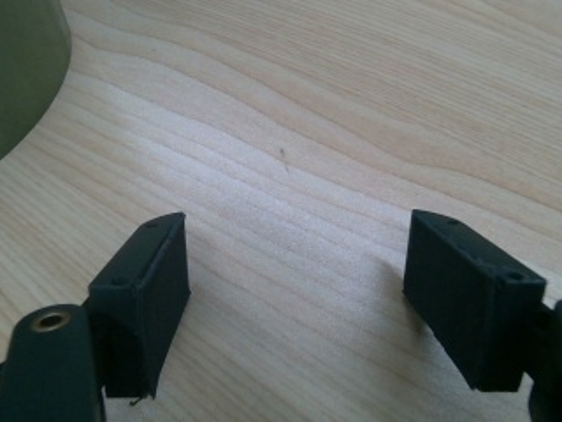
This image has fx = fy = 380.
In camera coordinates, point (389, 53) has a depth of 16.0 cm.
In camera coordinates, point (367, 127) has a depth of 13.8 cm.
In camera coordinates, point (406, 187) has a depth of 12.5 cm.
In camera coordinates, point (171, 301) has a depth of 7.7 cm.
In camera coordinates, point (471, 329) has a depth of 6.8 cm.
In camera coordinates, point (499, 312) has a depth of 6.3 cm.
